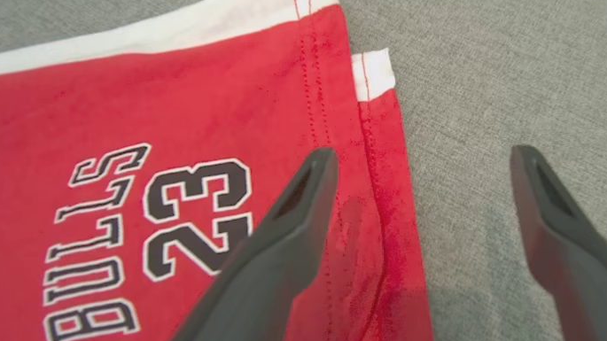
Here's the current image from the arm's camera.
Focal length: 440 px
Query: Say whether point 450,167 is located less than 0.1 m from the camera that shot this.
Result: No
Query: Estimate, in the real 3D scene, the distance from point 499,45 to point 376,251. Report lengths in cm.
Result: ~10 cm
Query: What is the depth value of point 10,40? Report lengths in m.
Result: Point 10,40 sits about 0.21 m away.
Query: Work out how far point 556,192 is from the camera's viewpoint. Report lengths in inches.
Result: Roughly 3 in.
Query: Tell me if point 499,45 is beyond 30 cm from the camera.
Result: No
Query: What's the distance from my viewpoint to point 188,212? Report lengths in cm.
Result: It's about 15 cm away.
